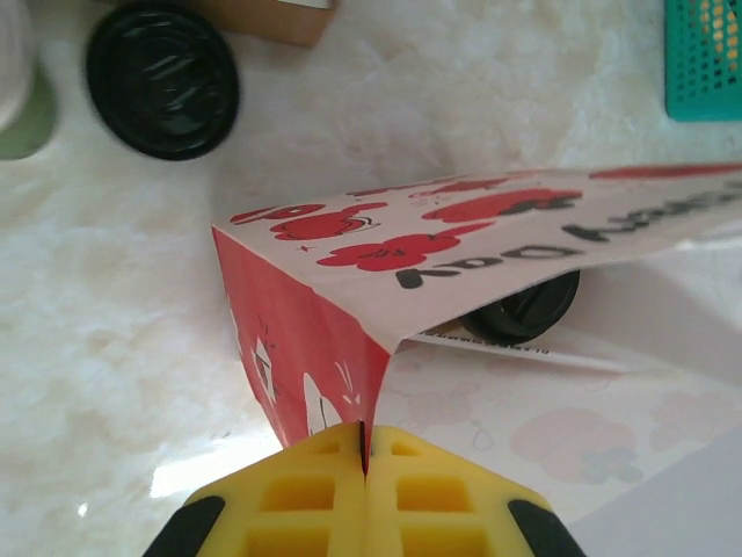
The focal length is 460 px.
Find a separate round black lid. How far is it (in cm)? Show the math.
Location: (164, 81)
Edges: (87, 80), (238, 80)
Size in pixels = 238 - 87 = 151 px
True size ≈ 8.6 cm
Distance from the camera = focal length × true size / size in pixels = 460 × 8.6 / 151 = 26.2 cm
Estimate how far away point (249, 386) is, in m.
0.341
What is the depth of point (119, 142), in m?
0.278
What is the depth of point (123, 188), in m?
0.301
